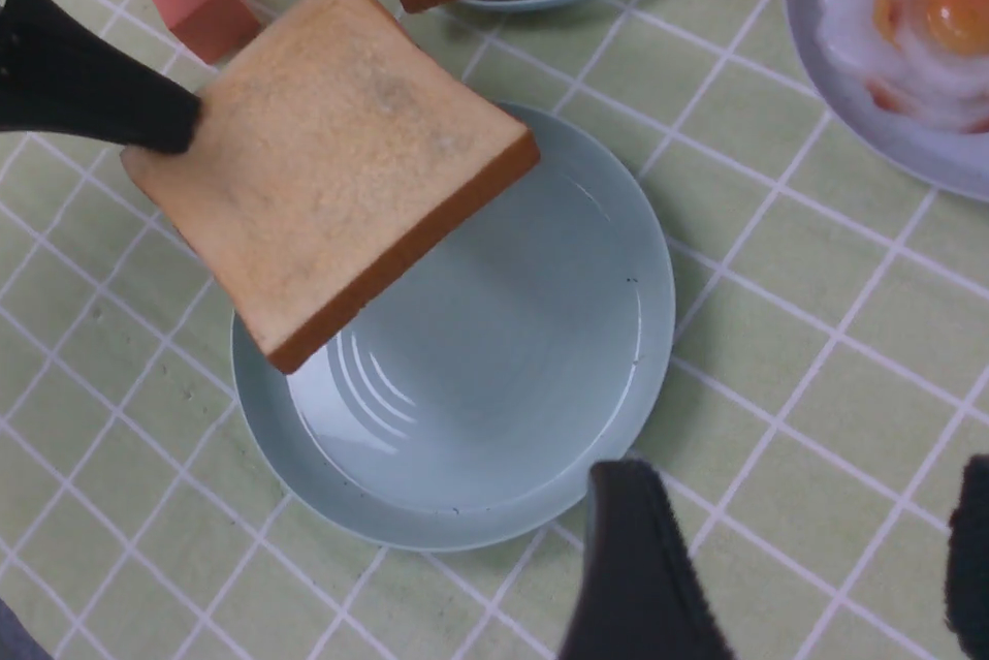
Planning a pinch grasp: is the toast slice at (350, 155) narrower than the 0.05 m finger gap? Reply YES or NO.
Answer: NO.
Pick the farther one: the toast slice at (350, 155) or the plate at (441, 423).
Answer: That's the plate.
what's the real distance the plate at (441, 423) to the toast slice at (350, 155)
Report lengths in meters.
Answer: Around 0.119 m.
